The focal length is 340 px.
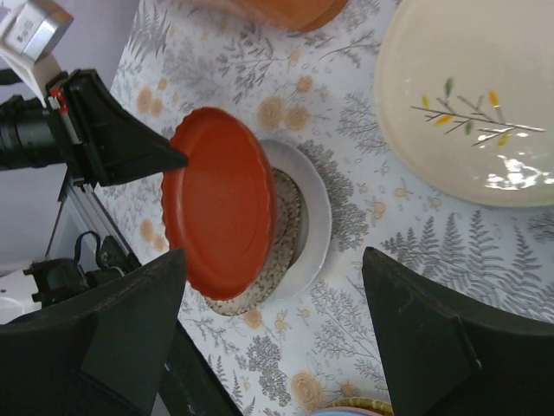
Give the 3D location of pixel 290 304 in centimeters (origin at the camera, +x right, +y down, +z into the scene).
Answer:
(1.5, 10.8, 39.5)

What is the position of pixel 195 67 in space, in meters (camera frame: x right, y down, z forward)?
(-0.120, -0.212, 0.496)

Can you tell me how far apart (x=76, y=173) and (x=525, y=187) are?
1.198 feet

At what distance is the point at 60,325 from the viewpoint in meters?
0.066

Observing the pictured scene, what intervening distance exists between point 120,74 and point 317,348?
0.577m

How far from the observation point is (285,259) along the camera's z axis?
358mm

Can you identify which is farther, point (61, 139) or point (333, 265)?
point (333, 265)

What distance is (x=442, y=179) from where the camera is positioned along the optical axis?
0.875 ft

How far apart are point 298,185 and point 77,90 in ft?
0.709

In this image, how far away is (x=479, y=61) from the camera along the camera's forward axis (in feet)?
0.834

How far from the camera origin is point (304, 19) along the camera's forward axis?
1.121ft

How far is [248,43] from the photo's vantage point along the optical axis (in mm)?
433

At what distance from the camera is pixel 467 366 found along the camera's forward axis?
0.067 m

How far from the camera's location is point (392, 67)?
0.956 ft

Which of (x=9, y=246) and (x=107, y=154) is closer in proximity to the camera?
(x=107, y=154)

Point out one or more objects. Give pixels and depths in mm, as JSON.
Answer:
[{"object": "cream plate", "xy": [467, 95], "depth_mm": 258}]

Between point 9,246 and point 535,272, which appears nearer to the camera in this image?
point 535,272

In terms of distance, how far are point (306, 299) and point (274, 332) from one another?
2.56 inches
